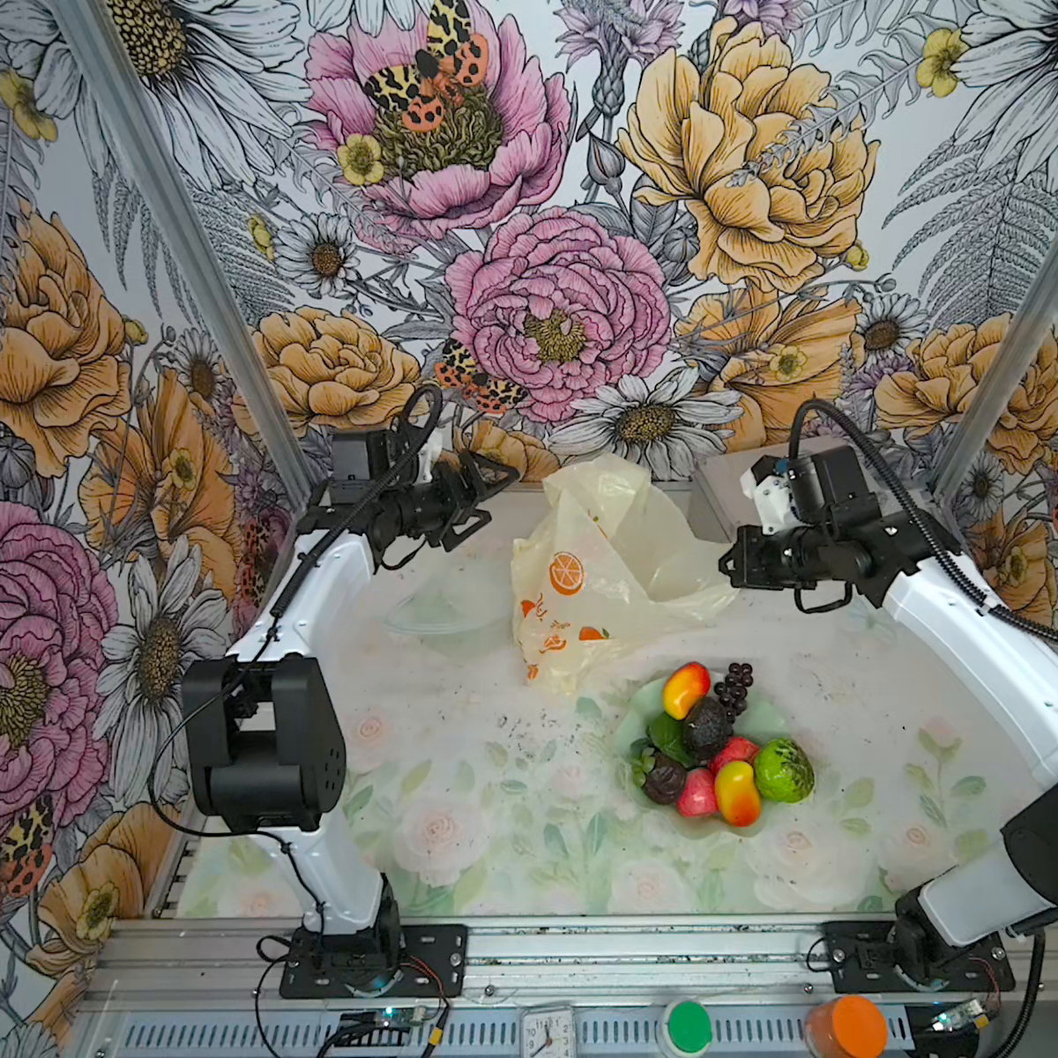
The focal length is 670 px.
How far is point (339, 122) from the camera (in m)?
0.835
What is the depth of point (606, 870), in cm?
81.9
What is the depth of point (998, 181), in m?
0.888
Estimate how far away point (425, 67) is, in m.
0.791
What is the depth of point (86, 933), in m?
0.740
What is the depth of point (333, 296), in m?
0.998
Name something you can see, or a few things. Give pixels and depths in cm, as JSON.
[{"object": "dark purple grape bunch", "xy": [732, 691], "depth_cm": 90.5}, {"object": "green leaf fruit", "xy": [667, 733], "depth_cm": 86.4}, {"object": "pink red peach", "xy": [697, 798], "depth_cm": 81.4}, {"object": "dark brown mangosteen", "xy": [665, 782], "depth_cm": 80.8}, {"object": "dark avocado", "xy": [710, 724], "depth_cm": 83.0}]
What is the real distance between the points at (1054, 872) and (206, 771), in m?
0.606
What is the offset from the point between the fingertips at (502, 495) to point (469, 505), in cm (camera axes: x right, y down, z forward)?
-2.4, 2.0, -9.6
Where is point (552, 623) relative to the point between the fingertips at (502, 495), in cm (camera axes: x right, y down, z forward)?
6.5, 17.0, 1.5
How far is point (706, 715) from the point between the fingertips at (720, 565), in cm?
18.9
